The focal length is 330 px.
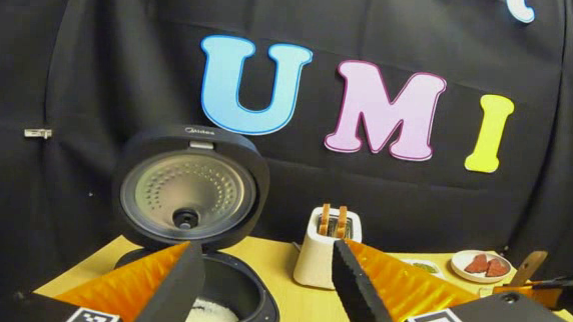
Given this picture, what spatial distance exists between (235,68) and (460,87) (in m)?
0.720

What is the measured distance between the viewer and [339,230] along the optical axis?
2.324ft

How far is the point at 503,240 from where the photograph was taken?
0.976 meters

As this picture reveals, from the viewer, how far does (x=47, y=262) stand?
36.21 inches

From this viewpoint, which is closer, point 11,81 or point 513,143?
point 11,81

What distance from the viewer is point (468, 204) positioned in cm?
97.3

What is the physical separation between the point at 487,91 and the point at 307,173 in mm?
676

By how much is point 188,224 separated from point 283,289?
0.349 meters

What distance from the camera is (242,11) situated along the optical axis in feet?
2.805

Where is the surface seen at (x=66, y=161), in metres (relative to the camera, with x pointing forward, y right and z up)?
(0.914, -0.743, -0.041)

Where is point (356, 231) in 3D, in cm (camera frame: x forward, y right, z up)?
(73.9, 16.4, -19.6)

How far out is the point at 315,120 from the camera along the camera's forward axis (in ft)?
3.104

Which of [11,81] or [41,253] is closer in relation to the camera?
[11,81]

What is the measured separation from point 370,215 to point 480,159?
42.5 centimetres

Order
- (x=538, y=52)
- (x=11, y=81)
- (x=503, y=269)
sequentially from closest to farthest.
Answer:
1. (x=11, y=81)
2. (x=503, y=269)
3. (x=538, y=52)

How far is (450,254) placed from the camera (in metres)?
0.947

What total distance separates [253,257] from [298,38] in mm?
726

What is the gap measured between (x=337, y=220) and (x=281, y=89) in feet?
1.488

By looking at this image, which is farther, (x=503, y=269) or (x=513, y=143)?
(x=513, y=143)

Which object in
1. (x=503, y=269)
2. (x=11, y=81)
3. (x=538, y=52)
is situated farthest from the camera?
(x=538, y=52)

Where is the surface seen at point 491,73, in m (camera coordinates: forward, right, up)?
(0.883, 0.697, 0.293)

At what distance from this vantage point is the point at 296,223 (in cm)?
102.9

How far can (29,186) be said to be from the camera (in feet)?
2.664
